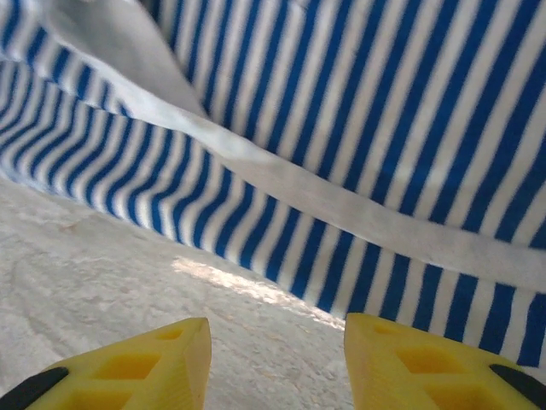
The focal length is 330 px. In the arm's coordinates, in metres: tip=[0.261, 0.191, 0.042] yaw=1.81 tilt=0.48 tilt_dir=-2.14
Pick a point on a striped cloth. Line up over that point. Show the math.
Striped cloth: at (406, 102)
Where the gripper would land: (300, 300)
Gap right in the picture: about 0.034 m
Gap up in the picture: about 0.065 m
Picture right, in the arm's axes = (cos(yaw), sin(yaw)) = (cos(1.81), sin(1.81)) = (-0.237, 0.972)
Picture up, in the arm's axes = (-sin(yaw), cos(yaw)) = (-0.972, -0.237)
Move = gap right * picture right + gap up * picture up = 0.034 * (-0.237, 0.972) + 0.065 * (-0.972, -0.237) = (-0.071, 0.018) m
Target = tip + move = (0.261, 0.191) + (-0.071, 0.018) = (0.190, 0.209) m
Distance to move = sqrt((-0.071)^2 + 0.018^2) = 0.073 m
Already lined up (within 0.02 m)? 0.073 >= 0.02, so no
